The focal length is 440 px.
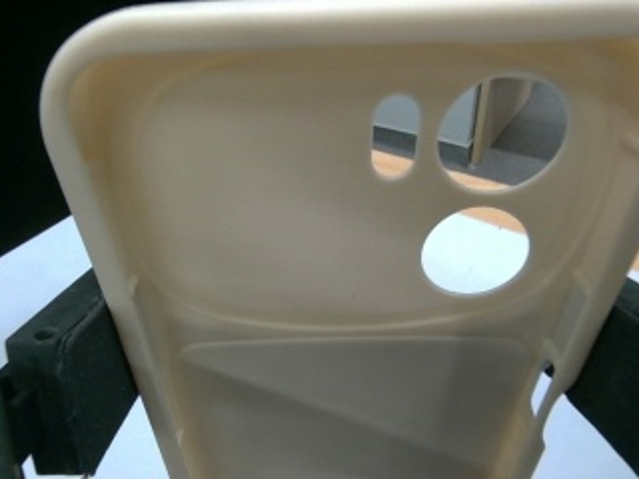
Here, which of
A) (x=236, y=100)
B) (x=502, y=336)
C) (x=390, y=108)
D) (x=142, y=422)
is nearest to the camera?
(x=236, y=100)

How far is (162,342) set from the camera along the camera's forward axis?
0.079 meters

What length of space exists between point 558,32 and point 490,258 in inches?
13.56

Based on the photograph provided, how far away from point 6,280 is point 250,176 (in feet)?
1.490

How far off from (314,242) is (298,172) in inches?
0.48

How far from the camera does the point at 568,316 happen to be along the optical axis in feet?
0.252

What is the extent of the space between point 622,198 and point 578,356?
30 millimetres

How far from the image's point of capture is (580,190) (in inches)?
2.68

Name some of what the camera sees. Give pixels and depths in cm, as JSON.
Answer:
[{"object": "phone case", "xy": [362, 260], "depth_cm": 7.3}]

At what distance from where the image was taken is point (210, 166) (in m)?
0.065

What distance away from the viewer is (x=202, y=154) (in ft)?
0.210

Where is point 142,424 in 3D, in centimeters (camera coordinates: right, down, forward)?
(-11.9, 12.5, 28.7)

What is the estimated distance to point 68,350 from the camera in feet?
0.202

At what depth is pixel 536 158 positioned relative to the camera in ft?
5.179

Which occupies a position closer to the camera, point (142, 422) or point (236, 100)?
point (236, 100)

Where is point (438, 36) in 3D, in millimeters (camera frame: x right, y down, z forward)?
(14, -24, 52)

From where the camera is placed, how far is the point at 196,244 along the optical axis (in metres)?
0.071

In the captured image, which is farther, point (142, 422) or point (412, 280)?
point (142, 422)
